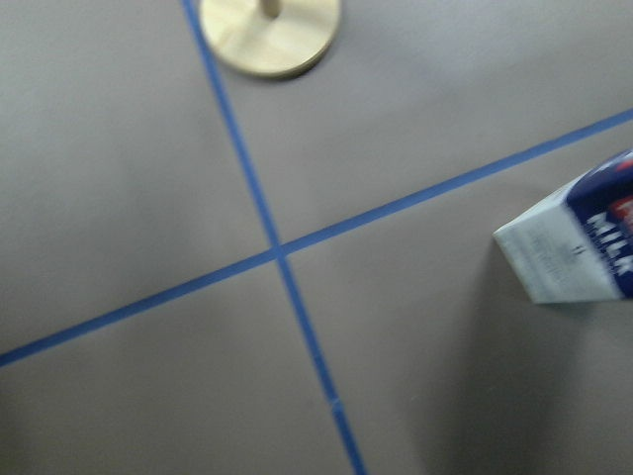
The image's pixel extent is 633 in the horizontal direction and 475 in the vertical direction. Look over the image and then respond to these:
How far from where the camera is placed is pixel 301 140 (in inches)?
16.20

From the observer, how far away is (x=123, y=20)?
1.395 feet

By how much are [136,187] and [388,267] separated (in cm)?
23.0

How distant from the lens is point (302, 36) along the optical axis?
412 millimetres

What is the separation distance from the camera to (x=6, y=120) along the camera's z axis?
41.1cm

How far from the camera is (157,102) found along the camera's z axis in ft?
1.361

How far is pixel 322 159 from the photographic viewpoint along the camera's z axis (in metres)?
0.409

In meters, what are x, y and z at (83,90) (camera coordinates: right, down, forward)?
(-0.211, -0.135, 0.416)

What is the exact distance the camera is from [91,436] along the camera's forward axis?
375mm

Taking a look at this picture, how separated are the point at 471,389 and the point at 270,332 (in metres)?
0.175

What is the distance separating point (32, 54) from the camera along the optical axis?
42.0 centimetres

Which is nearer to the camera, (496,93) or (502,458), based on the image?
(502,458)

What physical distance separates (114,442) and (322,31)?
394mm

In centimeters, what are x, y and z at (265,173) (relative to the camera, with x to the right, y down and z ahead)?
(-4.5, -5.9, 40.7)

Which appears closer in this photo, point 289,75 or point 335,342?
point 335,342

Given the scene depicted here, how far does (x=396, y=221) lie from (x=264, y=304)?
0.135 m

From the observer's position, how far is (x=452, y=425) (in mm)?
380

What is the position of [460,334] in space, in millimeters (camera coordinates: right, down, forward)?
(122, 80, 390)

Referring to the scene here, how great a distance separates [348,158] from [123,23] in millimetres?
244

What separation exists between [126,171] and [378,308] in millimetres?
251

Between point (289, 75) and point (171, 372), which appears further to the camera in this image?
point (289, 75)
